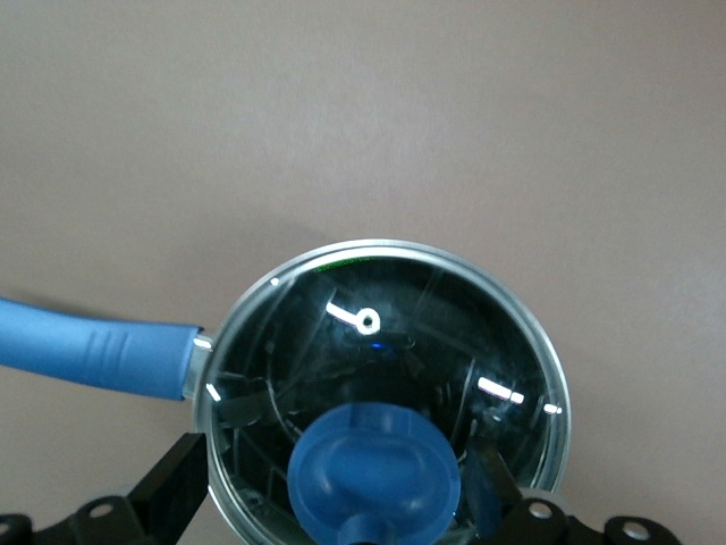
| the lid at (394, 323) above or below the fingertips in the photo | above |
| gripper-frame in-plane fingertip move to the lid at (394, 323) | 0.9 in to the right / 1.5 in up |
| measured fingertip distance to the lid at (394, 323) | 2.3 in |
